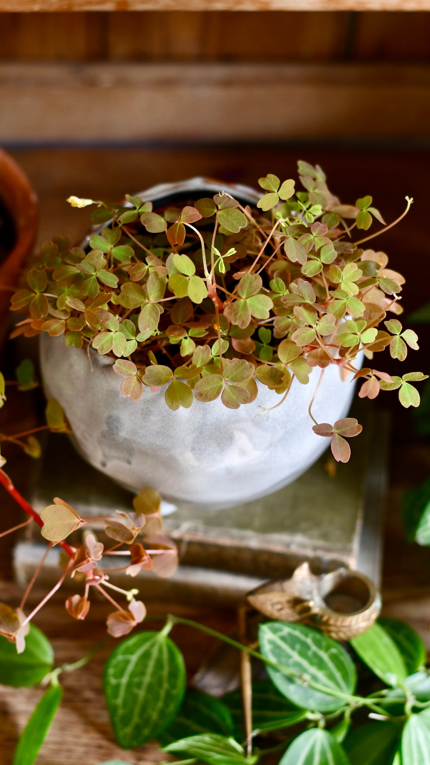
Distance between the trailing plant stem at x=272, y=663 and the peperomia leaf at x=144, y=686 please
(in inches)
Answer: 2.5 inches.
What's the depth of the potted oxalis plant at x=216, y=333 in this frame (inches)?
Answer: 16.5 inches.
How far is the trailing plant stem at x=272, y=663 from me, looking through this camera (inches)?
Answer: 18.2 inches.
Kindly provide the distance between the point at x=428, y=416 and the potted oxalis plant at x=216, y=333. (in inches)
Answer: 7.9 inches.
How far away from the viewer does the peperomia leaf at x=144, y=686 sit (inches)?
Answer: 18.9 inches.
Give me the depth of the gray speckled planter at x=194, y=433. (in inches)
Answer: 16.5 inches.
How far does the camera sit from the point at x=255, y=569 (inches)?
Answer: 20.4 inches.
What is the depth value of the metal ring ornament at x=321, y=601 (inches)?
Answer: 18.5 inches.
